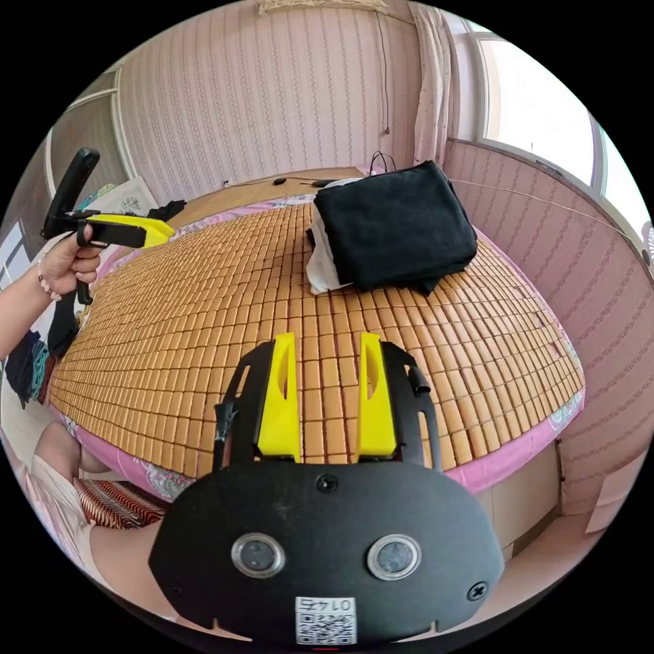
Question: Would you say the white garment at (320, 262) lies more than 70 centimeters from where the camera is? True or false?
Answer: false

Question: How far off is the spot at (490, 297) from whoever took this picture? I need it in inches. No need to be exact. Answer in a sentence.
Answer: The range from the camera to the spot at (490, 297) is 13 inches.

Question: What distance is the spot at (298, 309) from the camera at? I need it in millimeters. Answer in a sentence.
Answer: The camera is separated from the spot at (298, 309) by 341 millimeters.

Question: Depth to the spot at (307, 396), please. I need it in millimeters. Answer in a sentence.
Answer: The camera sees the spot at (307, 396) at a depth of 247 millimeters.

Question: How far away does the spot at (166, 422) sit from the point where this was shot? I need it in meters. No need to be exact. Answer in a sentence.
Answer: In camera coordinates, the spot at (166, 422) has a depth of 0.23 meters.

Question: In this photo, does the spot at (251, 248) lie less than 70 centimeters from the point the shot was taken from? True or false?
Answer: true

